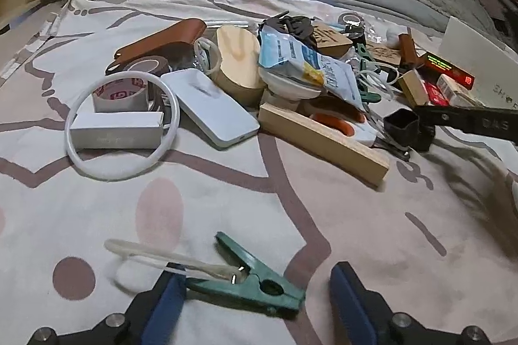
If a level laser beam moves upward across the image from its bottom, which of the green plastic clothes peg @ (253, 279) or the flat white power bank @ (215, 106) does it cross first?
The green plastic clothes peg.
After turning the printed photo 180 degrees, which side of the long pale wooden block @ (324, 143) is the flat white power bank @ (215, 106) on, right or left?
Right.
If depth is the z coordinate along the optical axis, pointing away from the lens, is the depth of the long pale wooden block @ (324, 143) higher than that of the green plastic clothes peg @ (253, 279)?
Yes.
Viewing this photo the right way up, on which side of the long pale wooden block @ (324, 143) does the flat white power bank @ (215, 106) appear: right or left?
Left.
